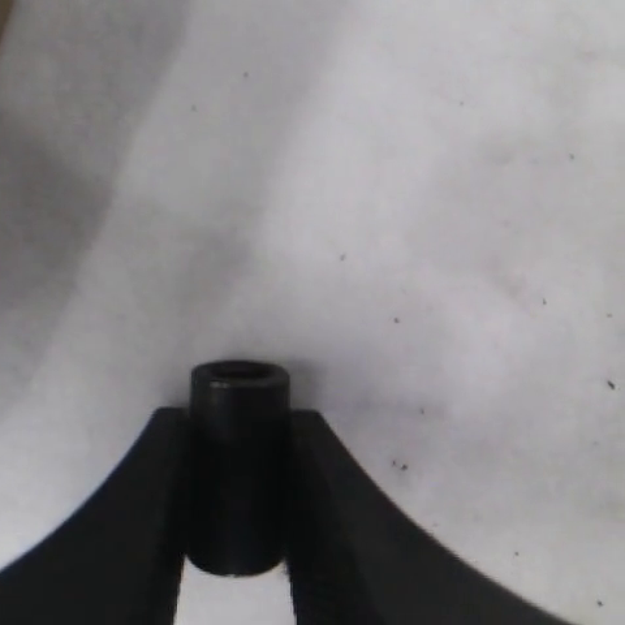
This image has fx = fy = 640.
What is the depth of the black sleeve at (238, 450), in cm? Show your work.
Physical size ≈ 3.6 cm
Endpoints: (238, 360), (238, 576)
Apparent size = 576 - 360 = 216 px
Depth = focal length * physical size / apparent size = 640 * 3.6 / 216 = 10.7 cm
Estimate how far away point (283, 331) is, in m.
0.122
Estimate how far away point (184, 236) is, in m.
0.120
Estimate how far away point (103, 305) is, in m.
0.121
